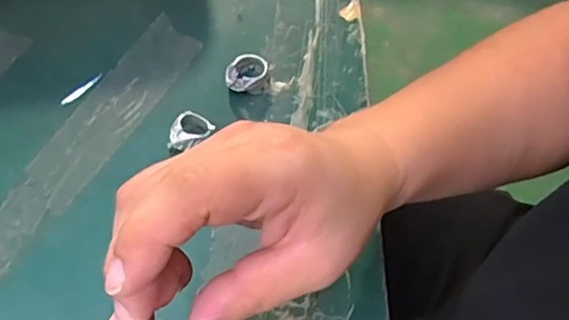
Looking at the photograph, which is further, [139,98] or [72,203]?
[139,98]

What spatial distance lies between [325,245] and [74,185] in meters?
0.194

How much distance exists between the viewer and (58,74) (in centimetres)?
36.7

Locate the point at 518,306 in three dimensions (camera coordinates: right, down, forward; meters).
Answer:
(0.093, 0.058, 0.215)

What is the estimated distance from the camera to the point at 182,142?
12.88 inches

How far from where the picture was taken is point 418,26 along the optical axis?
1254mm

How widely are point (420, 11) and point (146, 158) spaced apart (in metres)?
1.099

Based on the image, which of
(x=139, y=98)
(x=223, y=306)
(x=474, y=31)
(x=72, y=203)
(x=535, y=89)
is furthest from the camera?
(x=474, y=31)

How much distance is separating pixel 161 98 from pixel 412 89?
0.541 ft

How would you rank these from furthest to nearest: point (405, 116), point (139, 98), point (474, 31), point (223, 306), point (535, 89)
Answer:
point (474, 31), point (139, 98), point (535, 89), point (405, 116), point (223, 306)

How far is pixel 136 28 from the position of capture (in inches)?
15.20

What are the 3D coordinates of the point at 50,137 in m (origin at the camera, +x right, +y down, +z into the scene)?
(-0.148, -0.014, 0.343)

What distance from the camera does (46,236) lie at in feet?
1.046

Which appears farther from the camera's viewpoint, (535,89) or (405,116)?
(535,89)

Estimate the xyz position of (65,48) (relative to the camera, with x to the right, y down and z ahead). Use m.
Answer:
(-0.153, -0.078, 0.377)

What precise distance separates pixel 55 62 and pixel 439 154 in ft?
0.877

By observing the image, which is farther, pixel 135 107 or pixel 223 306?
pixel 135 107

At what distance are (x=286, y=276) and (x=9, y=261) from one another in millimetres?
195

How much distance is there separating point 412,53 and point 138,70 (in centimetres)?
94.6

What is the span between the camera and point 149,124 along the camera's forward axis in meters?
0.349

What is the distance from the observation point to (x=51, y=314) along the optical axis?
30.4cm

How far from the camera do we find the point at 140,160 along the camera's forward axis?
1.101ft

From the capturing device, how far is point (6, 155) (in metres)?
0.339
